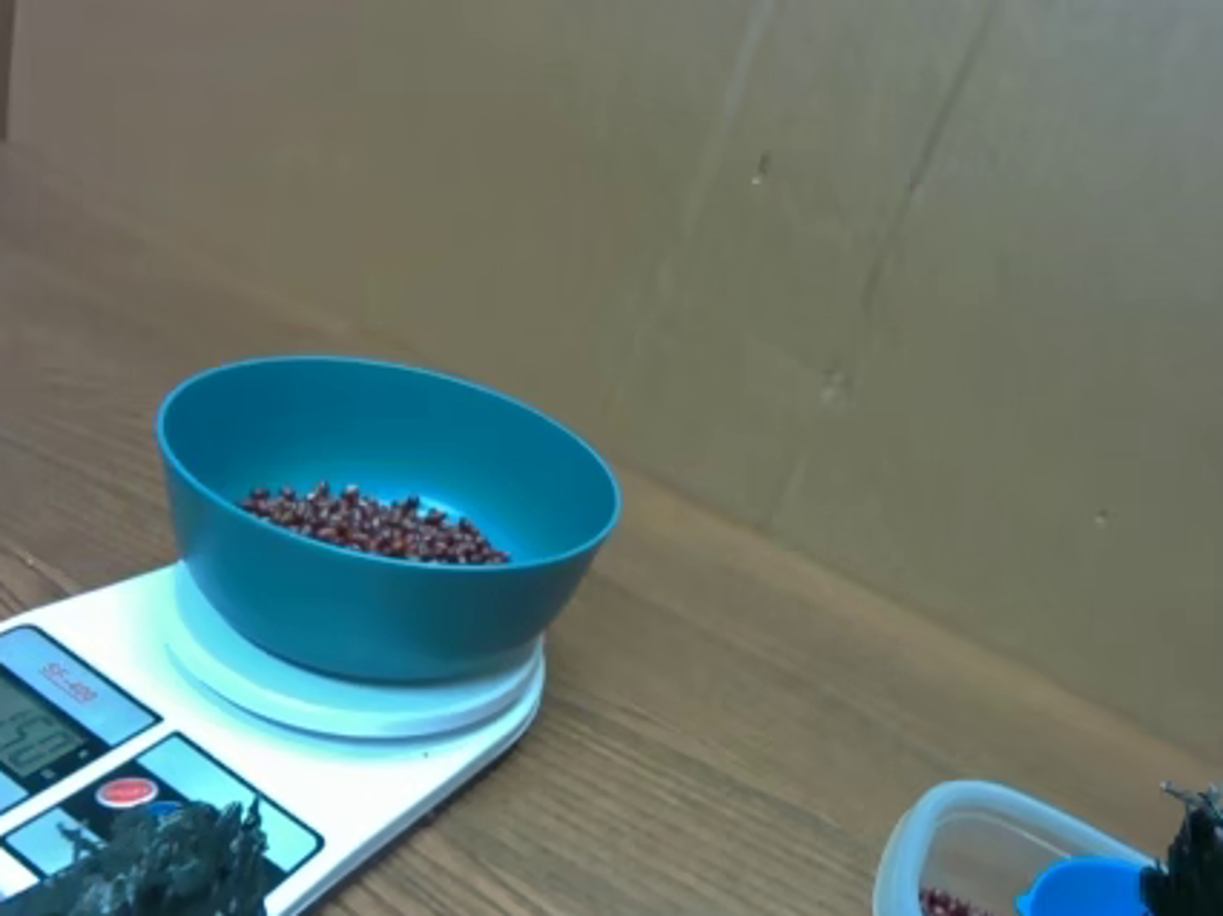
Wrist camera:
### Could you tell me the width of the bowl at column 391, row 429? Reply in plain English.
For the bowl at column 391, row 429, the width is 137 millimetres.

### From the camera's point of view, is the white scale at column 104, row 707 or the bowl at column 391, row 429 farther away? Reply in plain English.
Looking at the bowl at column 391, row 429 and the white scale at column 104, row 707, the one further back is the bowl.

